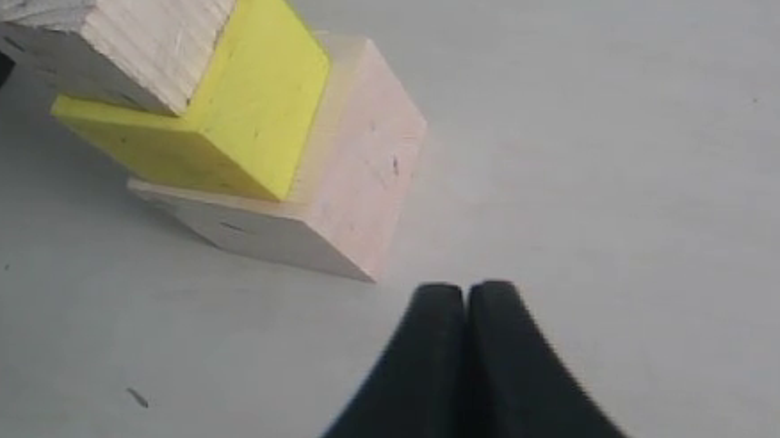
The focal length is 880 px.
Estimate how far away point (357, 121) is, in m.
0.346
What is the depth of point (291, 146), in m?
0.322
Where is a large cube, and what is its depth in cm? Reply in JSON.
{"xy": [237, 143], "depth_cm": 29.1}
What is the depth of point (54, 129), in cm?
48.4
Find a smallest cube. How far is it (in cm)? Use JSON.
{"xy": [337, 219], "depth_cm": 34.2}
